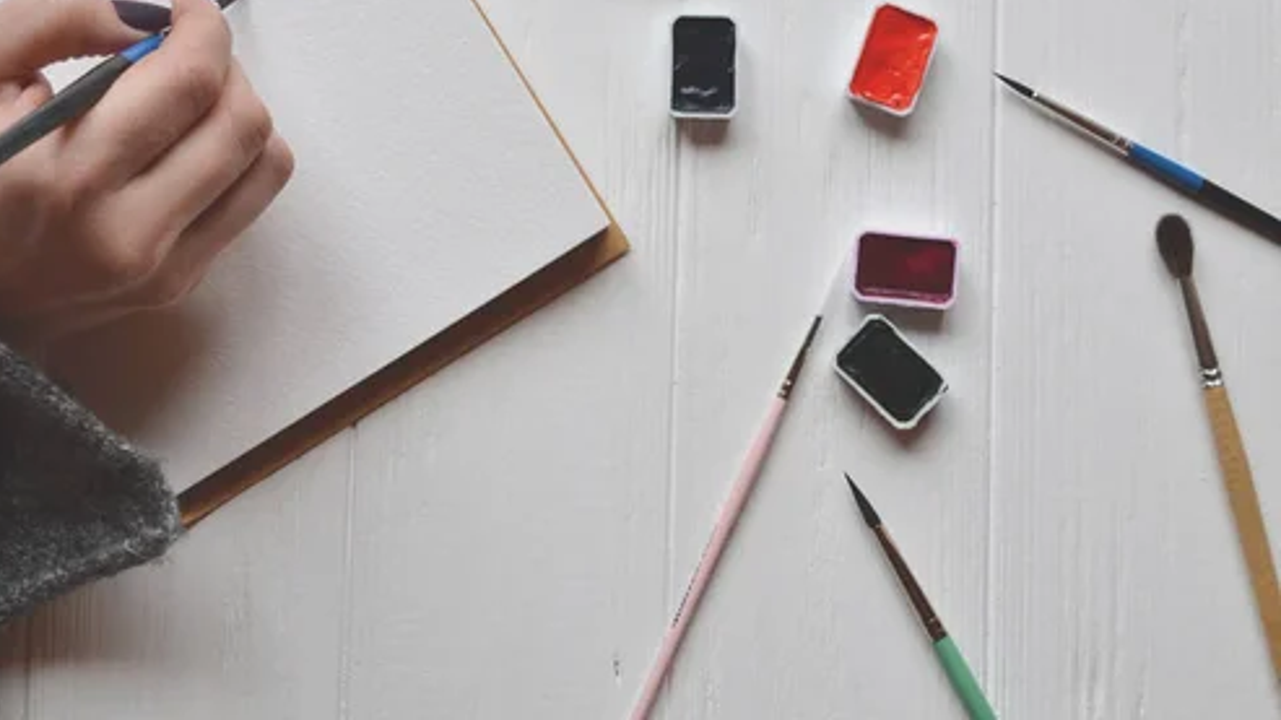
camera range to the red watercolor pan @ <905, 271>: 66.4 cm
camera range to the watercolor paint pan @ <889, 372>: 66.0 cm
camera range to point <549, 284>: 66.7 cm
